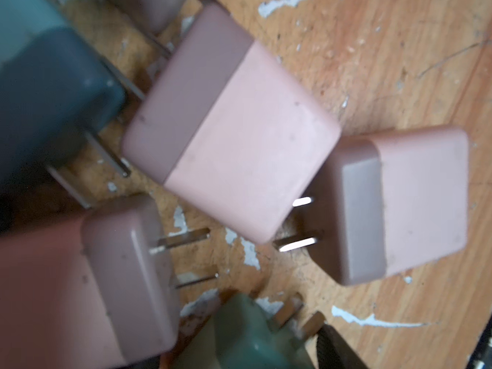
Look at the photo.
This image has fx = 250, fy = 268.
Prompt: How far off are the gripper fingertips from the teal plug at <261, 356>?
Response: 0.024 m

